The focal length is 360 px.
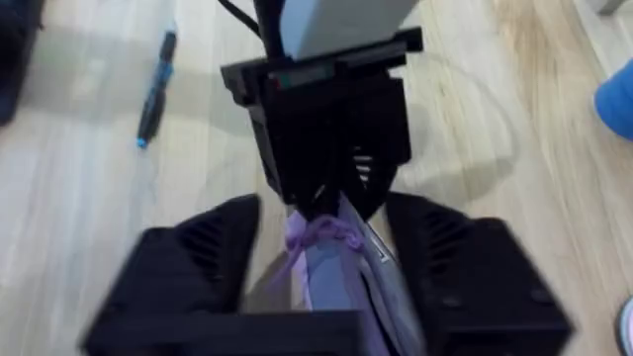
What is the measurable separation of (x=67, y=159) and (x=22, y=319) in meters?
0.143

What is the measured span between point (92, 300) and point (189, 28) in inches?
11.51

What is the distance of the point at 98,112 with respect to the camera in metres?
0.368

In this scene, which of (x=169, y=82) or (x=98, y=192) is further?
(x=169, y=82)

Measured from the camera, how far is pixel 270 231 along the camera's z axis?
1.047 ft

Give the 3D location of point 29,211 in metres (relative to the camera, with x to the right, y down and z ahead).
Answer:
(-0.266, 0.035, 0.330)

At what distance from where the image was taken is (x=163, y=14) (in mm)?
415

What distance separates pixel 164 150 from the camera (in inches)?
13.80

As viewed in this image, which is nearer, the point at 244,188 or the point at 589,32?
the point at 244,188

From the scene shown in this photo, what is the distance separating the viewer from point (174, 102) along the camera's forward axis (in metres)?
0.371

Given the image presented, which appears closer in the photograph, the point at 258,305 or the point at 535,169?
the point at 258,305

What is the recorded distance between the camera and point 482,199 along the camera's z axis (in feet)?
1.076

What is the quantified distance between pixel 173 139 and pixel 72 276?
14.6 centimetres

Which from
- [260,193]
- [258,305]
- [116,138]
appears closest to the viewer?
[258,305]

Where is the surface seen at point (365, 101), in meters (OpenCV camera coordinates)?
(0.025, -0.040, 0.204)

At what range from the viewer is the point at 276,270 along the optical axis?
30.6cm

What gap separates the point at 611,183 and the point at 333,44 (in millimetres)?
316

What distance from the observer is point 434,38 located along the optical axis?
397 millimetres

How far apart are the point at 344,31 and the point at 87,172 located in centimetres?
30.3

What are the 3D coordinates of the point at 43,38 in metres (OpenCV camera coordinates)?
(-0.311, -0.151, 0.405)

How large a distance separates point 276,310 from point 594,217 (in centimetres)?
29.0

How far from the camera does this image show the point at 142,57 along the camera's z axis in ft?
1.287

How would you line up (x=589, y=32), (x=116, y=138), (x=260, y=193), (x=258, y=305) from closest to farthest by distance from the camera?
1. (x=258, y=305)
2. (x=260, y=193)
3. (x=116, y=138)
4. (x=589, y=32)
